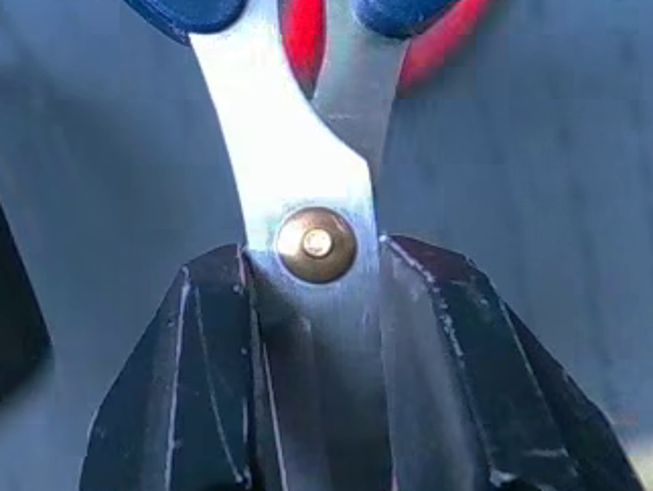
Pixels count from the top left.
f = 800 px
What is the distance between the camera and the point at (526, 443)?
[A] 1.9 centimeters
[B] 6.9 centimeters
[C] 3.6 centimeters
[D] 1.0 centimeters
[B] 6.9 centimeters
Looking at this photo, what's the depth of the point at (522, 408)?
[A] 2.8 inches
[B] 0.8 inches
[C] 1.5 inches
[A] 2.8 inches
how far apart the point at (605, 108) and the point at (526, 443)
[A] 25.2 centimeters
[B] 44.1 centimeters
[A] 25.2 centimeters
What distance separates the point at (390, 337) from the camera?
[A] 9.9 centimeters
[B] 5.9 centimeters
[A] 9.9 centimeters
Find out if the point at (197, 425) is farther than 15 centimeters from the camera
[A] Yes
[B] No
[B] No
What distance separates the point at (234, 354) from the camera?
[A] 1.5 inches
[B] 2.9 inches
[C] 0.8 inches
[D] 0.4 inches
[B] 2.9 inches
